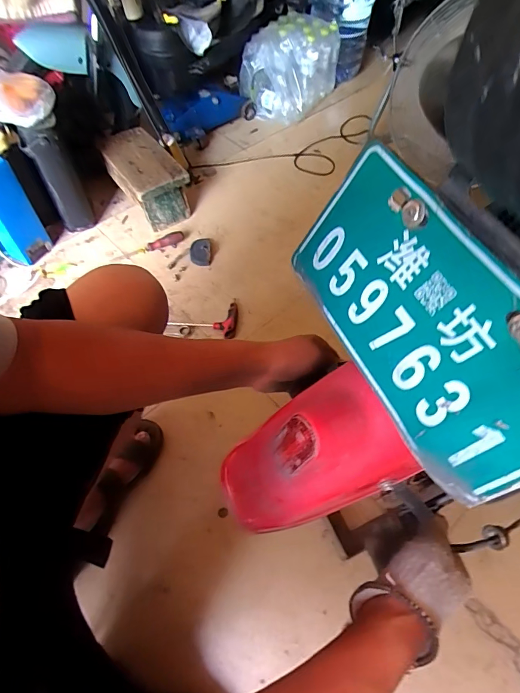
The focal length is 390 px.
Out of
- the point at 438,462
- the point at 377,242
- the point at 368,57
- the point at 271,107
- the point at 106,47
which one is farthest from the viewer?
the point at 368,57

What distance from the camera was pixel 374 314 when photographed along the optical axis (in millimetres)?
227

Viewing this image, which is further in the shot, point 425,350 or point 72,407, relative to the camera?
point 72,407

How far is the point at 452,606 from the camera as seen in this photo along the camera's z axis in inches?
13.41

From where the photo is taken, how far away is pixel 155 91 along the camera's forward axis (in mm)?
1229

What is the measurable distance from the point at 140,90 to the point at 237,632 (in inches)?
50.12

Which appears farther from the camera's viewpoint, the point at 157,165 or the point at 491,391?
the point at 157,165

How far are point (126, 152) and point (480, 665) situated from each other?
140.8 cm

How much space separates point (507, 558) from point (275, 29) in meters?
1.77

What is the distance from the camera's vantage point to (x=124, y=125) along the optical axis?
1171 millimetres

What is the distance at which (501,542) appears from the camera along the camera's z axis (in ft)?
1.36

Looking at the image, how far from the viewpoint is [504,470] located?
0.18 meters

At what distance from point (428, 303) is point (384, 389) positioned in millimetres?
55

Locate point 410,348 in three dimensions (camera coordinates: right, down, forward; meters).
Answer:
(0.080, 0.001, 0.208)

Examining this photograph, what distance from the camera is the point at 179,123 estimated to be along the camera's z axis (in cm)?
128.7

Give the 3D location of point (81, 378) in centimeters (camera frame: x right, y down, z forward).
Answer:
(-17.7, 3.2, 38.5)

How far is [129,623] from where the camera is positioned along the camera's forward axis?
26.45 inches

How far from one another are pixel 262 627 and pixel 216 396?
438 millimetres

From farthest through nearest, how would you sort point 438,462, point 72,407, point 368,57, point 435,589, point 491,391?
1. point 368,57
2. point 72,407
3. point 435,589
4. point 438,462
5. point 491,391

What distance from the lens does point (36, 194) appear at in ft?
3.42

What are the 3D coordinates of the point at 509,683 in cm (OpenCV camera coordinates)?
(41.6, 56.1, 64.8)

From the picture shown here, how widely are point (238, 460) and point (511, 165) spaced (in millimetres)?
325

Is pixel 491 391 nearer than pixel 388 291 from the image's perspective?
Yes
